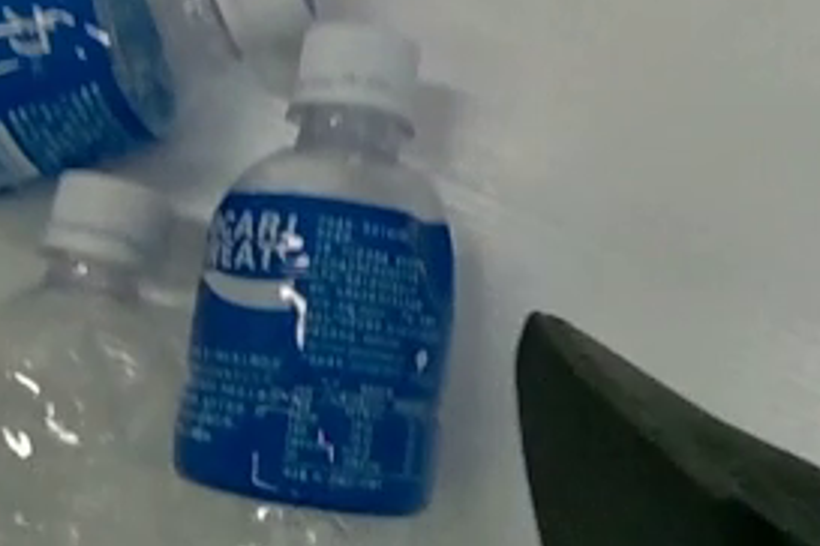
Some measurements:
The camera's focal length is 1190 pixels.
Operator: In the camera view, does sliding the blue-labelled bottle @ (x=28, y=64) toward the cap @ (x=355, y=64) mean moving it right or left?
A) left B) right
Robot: B)
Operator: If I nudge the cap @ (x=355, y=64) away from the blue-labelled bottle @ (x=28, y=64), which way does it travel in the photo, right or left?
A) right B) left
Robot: A)
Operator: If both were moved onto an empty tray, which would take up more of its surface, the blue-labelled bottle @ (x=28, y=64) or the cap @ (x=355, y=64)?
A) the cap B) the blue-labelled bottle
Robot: B)
